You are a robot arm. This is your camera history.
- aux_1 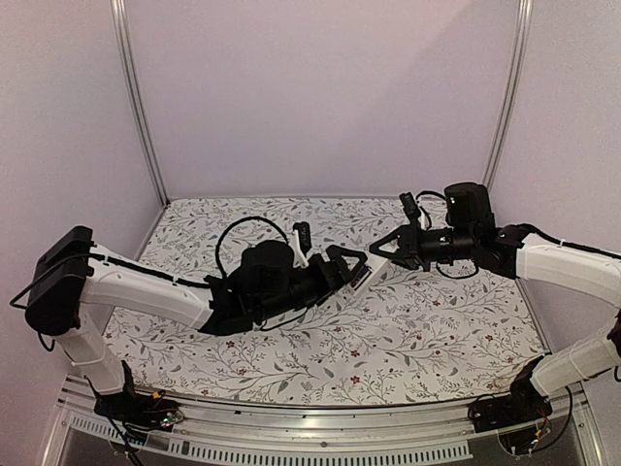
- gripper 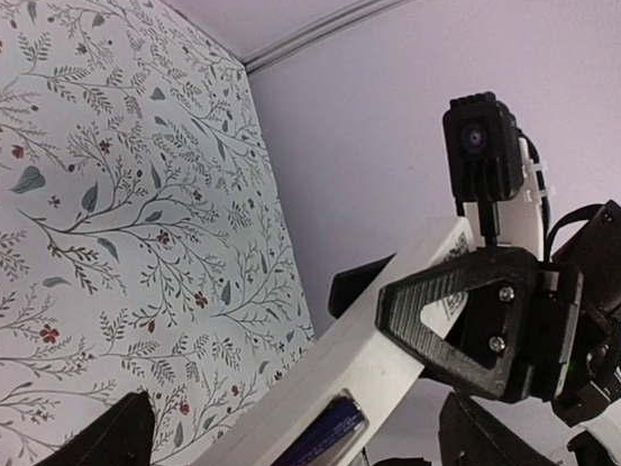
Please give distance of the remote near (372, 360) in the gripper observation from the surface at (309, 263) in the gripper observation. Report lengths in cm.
About 57 cm
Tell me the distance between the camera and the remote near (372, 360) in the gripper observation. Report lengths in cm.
About 12 cm
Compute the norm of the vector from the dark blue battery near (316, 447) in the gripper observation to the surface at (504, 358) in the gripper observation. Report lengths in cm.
About 9 cm
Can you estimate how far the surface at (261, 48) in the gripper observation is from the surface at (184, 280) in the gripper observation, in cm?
About 56 cm
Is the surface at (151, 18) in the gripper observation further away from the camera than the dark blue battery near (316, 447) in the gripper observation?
Yes
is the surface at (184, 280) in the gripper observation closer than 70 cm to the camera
Yes
